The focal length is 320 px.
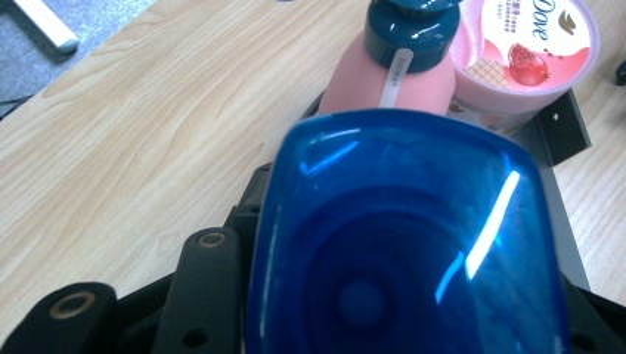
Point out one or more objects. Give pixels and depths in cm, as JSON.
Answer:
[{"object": "blue-capped bottle", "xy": [405, 42], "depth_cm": 12.6}]

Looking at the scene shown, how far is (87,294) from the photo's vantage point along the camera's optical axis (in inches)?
2.43

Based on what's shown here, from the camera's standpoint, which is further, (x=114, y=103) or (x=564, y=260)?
(x=114, y=103)

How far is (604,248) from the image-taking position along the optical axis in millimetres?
218

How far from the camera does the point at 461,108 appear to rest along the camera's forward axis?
20.8 cm

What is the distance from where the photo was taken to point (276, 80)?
0.276 meters

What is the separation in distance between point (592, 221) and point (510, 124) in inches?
3.66

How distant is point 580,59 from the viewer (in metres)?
0.186

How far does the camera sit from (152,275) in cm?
22.7

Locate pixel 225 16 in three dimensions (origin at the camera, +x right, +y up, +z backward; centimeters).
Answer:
(-8.4, 15.3, -30.3)

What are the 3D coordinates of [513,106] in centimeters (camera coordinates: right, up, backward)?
(11.9, 4.2, -19.0)

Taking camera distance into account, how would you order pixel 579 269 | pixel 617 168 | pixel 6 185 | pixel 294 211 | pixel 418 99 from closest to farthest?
1. pixel 294 211
2. pixel 418 99
3. pixel 579 269
4. pixel 617 168
5. pixel 6 185

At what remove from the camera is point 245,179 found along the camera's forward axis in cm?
24.8

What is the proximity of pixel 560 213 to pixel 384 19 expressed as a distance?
0.199 metres

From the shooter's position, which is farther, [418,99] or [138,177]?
[138,177]

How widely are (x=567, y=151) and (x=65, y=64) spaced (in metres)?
1.366

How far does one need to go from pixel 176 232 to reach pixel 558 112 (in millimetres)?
288

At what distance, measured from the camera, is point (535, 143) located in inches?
9.58
